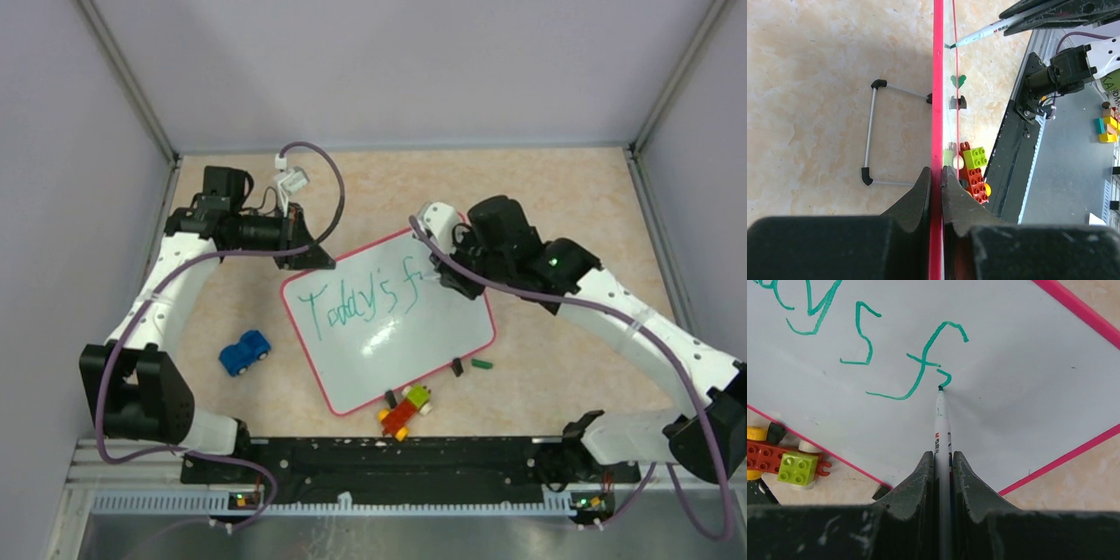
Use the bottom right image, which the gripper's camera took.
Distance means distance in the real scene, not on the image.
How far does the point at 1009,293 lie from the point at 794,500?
352 mm

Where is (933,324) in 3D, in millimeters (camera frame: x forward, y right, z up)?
(152, 0, 57)

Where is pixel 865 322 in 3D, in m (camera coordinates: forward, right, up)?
(0.170, -0.044, 0.064)

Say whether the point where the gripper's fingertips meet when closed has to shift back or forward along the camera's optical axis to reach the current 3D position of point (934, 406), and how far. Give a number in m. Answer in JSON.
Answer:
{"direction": "forward", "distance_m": 0.049}

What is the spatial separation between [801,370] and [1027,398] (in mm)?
192

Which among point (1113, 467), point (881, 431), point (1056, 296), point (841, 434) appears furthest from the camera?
point (1113, 467)

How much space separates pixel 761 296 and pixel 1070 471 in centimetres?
40.4

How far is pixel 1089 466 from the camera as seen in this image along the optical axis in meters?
0.361

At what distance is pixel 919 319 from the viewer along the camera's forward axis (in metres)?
0.153

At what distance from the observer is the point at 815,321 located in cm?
18.6

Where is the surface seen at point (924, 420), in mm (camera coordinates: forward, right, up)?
(214, -8, 0)

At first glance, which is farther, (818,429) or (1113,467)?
(1113,467)

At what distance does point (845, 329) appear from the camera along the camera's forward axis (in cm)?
18.1

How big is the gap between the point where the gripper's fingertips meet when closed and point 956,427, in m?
0.059

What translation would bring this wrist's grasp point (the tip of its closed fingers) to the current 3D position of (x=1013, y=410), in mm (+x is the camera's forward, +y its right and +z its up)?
(22, 48, 28)

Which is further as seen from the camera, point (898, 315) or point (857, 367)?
point (857, 367)

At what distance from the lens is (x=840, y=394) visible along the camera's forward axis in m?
0.232

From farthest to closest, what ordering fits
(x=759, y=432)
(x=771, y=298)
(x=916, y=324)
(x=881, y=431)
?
(x=759, y=432), (x=881, y=431), (x=771, y=298), (x=916, y=324)

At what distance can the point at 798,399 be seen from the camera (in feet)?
0.857

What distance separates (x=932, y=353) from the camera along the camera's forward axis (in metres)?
0.166

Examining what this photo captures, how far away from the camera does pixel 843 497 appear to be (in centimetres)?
34.3

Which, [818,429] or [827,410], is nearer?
[827,410]

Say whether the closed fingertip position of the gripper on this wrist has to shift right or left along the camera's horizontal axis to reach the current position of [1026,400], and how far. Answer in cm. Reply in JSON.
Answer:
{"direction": "right", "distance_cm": 5.3}

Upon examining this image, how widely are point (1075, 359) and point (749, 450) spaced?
13.60 inches

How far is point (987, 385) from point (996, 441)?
5.3 centimetres

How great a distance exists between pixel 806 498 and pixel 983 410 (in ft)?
0.919

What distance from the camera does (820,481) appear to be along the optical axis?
0.341 meters
